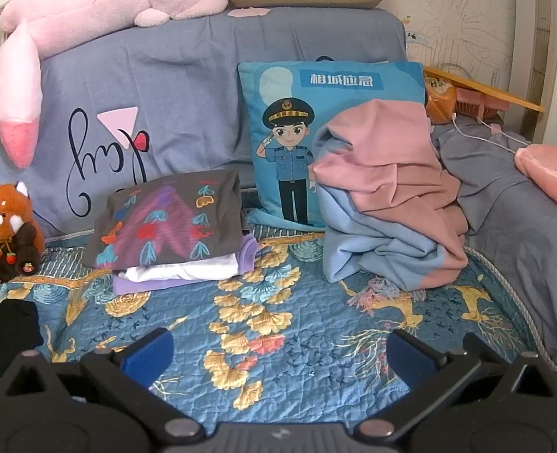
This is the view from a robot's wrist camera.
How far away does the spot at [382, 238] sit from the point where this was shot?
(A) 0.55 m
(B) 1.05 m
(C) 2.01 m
(A) 0.55 m
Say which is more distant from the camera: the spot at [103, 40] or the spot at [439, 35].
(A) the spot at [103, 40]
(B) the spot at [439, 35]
(B) the spot at [439, 35]
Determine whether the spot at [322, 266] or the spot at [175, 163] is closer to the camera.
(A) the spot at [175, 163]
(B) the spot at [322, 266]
(B) the spot at [322, 266]
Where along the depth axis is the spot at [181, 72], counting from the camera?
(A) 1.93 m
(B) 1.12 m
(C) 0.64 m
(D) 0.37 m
(C) 0.64 m
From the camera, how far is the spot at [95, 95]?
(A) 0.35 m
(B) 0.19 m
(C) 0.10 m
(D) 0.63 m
(D) 0.63 m
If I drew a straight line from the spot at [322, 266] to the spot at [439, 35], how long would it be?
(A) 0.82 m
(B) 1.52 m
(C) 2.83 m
(A) 0.82 m
